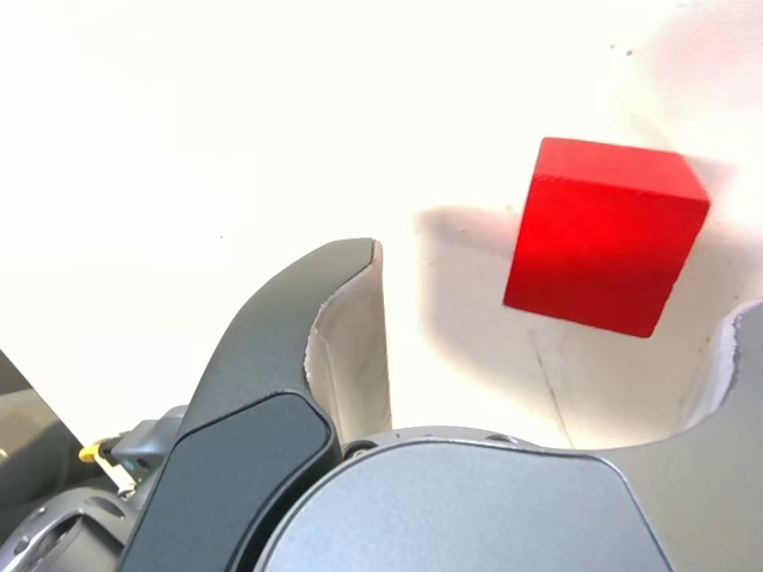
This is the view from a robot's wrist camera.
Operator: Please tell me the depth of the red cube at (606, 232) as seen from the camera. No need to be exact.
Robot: ~11 centimeters.
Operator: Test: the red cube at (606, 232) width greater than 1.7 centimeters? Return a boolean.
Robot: True
